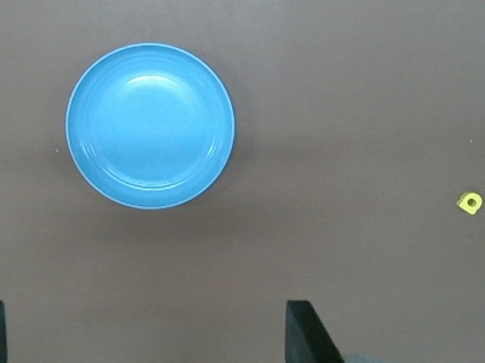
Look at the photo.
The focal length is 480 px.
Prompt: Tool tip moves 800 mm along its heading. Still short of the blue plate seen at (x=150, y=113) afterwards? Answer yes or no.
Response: No.

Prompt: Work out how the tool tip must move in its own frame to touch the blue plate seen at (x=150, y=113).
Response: 22 mm to the left, then 48 mm up, then 413 mm forward.

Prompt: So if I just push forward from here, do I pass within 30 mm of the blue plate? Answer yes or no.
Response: No.

